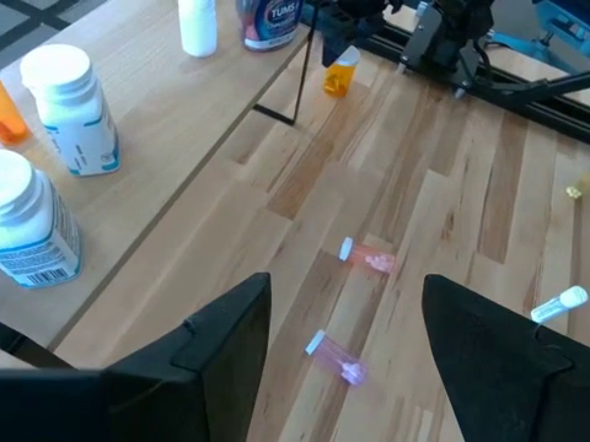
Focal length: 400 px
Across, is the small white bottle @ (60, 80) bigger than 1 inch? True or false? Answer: True.
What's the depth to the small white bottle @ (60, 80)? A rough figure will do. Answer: I'd estimate 24 centimeters.
